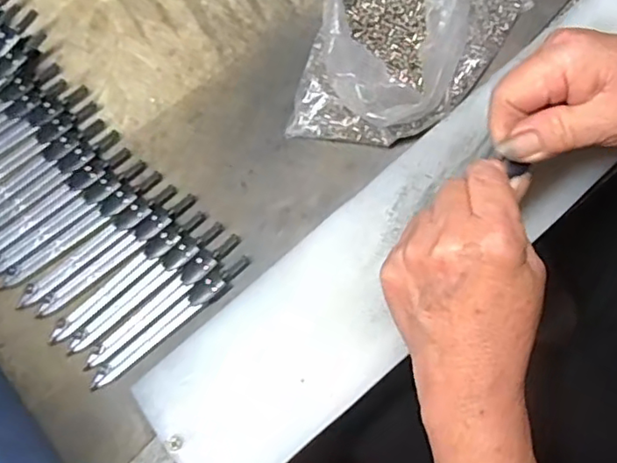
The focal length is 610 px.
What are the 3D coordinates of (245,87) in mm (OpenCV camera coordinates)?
(-39, -95, 414)

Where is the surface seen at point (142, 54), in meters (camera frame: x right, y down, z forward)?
(-0.108, -0.118, 0.432)

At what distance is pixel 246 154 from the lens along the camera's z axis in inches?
15.87

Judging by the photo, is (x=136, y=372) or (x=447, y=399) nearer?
(x=447, y=399)

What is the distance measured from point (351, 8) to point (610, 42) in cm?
17.9

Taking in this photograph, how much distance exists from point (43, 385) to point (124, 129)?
0.541 feet

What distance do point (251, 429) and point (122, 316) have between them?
0.105 metres

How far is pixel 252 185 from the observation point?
39.7 cm

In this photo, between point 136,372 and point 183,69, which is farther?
point 183,69

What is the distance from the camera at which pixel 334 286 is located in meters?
0.365

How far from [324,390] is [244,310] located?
68 millimetres

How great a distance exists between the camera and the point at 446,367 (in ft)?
0.885

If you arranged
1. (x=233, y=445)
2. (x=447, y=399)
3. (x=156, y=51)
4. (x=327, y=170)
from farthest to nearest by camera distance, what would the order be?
(x=156, y=51), (x=327, y=170), (x=233, y=445), (x=447, y=399)

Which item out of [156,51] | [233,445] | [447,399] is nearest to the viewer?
[447,399]

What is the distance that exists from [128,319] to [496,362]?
0.229 metres

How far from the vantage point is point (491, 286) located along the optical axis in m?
0.252

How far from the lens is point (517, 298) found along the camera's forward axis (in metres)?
0.253

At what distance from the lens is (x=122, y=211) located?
0.402m

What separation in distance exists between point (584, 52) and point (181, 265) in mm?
257

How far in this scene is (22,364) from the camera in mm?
399

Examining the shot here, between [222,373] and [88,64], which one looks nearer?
[222,373]

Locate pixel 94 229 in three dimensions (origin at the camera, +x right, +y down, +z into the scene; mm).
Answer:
(-129, -1, 403)

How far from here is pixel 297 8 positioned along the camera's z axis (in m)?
0.416
